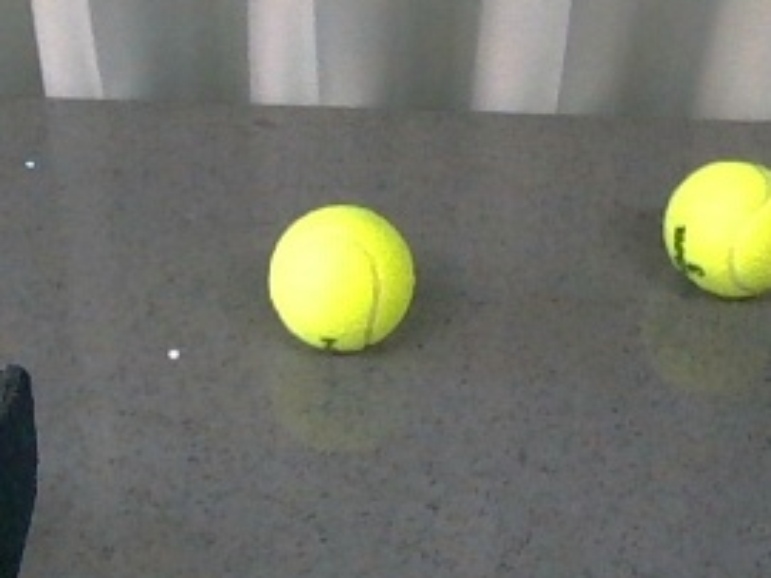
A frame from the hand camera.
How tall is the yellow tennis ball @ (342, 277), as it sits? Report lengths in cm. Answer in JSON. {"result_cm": 6.3}
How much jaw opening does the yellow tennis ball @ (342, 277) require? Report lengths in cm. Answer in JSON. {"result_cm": 6.5}
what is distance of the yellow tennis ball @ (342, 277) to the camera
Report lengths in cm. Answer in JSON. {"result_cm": 50.3}
